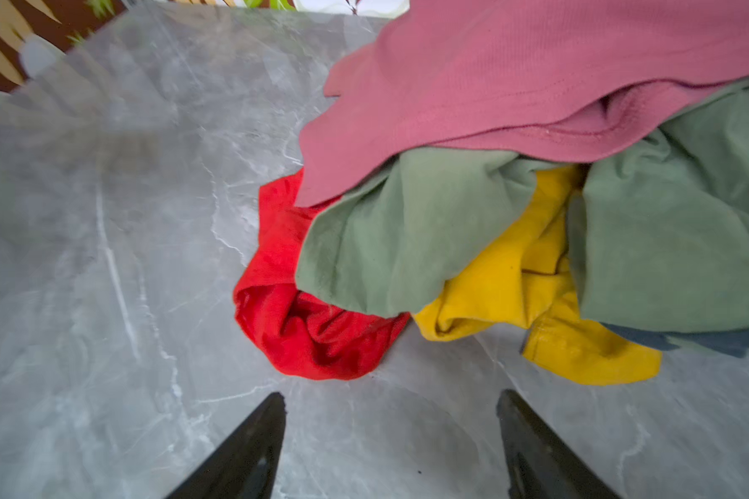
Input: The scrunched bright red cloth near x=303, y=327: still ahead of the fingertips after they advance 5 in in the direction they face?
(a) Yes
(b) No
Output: (b) No
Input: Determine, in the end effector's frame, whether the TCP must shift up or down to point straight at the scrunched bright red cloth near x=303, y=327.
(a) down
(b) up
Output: (a) down
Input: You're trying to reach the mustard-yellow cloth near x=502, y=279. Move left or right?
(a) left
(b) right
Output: (b) right
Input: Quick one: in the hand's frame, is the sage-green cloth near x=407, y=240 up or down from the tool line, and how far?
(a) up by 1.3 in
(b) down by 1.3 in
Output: (a) up by 1.3 in
